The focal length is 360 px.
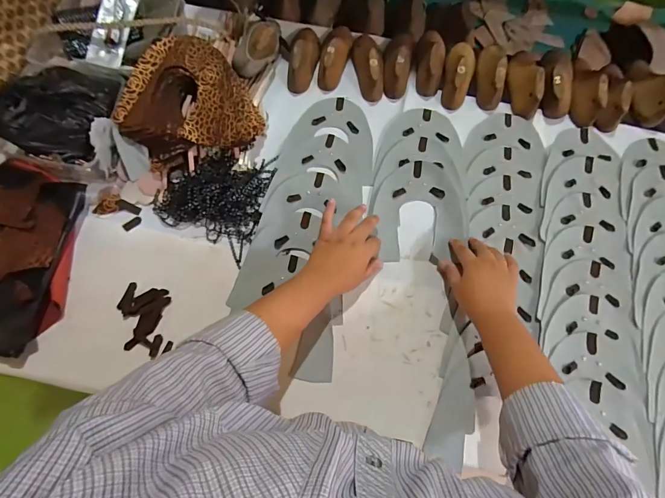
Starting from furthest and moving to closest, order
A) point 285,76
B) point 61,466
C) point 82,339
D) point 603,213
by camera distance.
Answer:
point 285,76 → point 603,213 → point 82,339 → point 61,466

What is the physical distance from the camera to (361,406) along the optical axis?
462mm

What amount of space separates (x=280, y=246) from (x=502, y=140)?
410 millimetres

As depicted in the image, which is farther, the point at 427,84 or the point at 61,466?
the point at 427,84

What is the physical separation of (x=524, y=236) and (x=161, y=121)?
565 millimetres

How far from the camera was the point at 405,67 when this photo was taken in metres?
0.613

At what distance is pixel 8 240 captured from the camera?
49.2cm

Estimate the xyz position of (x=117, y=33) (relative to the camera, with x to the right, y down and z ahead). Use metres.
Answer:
(-0.355, -0.356, 0.595)

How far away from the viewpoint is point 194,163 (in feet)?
1.772

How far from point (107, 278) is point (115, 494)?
0.397 meters

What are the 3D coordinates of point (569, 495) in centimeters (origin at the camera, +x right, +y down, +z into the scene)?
(19.0, 19.7, 28.9)

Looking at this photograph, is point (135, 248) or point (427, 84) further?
point (427, 84)

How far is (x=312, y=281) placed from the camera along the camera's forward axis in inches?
17.30

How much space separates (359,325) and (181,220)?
0.304 meters

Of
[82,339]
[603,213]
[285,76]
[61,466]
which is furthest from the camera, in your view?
[285,76]

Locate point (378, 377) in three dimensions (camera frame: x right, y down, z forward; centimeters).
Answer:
(6.1, 17.0, 47.7)

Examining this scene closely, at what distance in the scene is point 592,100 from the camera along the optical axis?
598 millimetres

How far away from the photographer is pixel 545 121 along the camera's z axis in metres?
0.624

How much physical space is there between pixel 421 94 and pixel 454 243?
28.9 cm

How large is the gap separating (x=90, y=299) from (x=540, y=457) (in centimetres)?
55.2

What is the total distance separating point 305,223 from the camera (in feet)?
1.795

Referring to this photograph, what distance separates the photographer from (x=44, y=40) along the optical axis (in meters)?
0.595

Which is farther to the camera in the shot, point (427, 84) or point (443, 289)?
point (427, 84)
